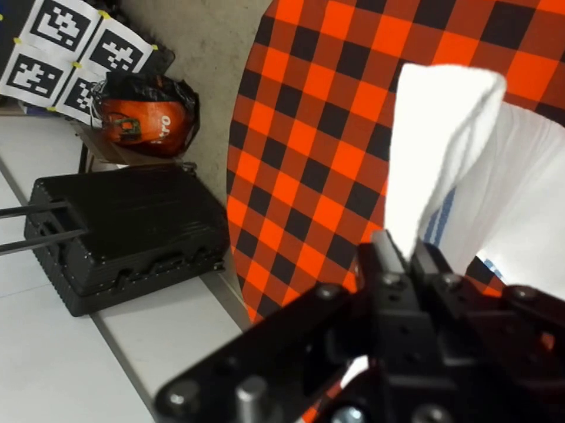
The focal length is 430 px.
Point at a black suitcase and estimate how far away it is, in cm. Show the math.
Location: (126, 231)
Endpoints: (73, 174), (90, 312)
Apparent size = √((90 - 73)² + (312 - 174)²) = 139 px
Actual size ≈ 46.6 cm
Depth = focal length × actual size / apparent size = 430 × 46.6 / 139 = 144.2 cm
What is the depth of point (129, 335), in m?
1.446
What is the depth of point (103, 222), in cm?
138.5
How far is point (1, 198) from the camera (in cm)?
160.4
